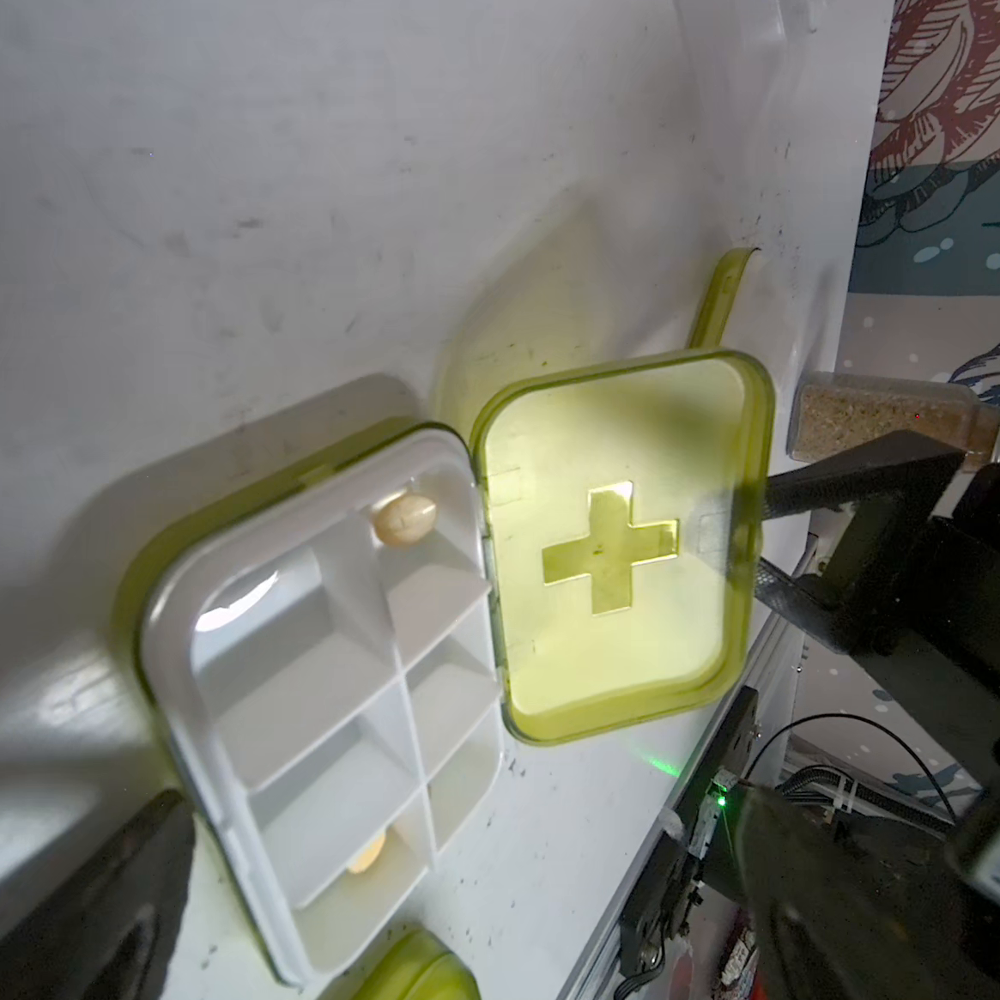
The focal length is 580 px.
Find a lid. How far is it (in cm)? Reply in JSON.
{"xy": [617, 456], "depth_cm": 13.1}
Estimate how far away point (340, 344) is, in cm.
10.4
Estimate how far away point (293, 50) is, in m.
0.09
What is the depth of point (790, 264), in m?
0.31
